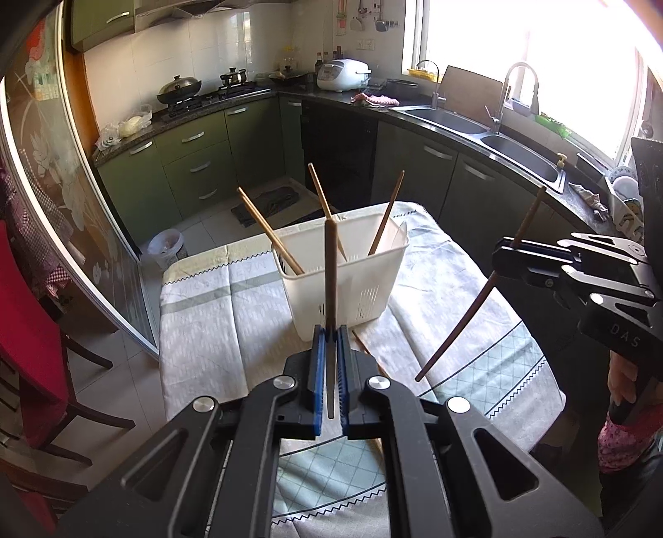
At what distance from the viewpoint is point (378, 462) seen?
24.8 cm

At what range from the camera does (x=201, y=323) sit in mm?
376

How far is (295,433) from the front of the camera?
0.223 feet

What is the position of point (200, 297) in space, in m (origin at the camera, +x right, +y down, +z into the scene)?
(-0.228, 0.046, 0.411)

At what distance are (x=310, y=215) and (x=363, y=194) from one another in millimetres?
471

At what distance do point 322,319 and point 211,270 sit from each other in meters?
0.26

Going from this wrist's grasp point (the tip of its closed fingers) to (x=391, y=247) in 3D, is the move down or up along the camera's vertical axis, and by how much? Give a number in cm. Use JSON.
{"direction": "up", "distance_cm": 6.4}

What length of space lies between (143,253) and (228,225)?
0.68m

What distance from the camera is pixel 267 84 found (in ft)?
5.05

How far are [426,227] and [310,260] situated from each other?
0.34m

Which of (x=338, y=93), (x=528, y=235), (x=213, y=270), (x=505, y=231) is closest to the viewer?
(x=213, y=270)

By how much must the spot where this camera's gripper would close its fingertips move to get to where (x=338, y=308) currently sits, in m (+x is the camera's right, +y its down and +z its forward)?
(0.012, 0.011, 0.182)

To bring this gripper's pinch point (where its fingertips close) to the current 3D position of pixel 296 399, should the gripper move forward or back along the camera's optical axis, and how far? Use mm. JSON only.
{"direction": "back", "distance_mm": 54}

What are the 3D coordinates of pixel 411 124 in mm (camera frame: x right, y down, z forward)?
(323, -578, 850)

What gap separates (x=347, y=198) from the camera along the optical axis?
1.47 m

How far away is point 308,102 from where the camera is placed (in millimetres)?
1227

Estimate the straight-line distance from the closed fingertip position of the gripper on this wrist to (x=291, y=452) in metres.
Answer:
0.23

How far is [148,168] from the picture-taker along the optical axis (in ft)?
3.83

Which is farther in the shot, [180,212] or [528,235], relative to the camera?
[180,212]

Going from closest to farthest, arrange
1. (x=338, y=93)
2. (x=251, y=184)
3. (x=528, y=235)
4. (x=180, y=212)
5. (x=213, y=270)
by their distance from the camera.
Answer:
(x=213, y=270) < (x=528, y=235) < (x=338, y=93) < (x=180, y=212) < (x=251, y=184)

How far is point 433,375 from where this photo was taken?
32.1 centimetres

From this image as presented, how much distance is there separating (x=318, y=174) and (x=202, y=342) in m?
1.43

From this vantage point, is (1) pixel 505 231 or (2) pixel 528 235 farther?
(1) pixel 505 231

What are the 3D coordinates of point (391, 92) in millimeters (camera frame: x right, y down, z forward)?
(357, -1026, 1175)

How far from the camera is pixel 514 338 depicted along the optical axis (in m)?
0.35

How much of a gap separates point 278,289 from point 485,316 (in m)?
0.37

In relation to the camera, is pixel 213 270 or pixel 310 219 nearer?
pixel 213 270
